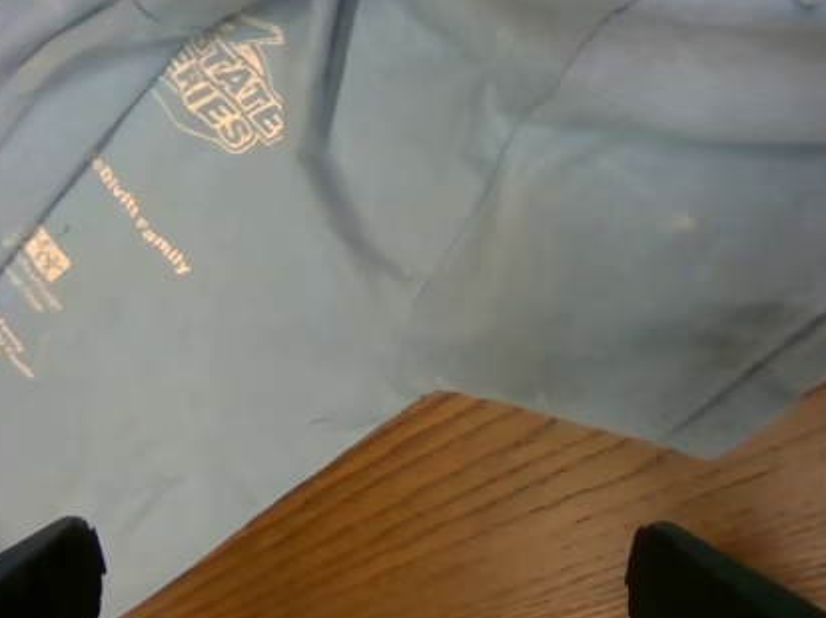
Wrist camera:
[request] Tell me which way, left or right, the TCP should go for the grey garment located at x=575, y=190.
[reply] right
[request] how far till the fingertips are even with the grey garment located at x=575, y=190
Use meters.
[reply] 0.151
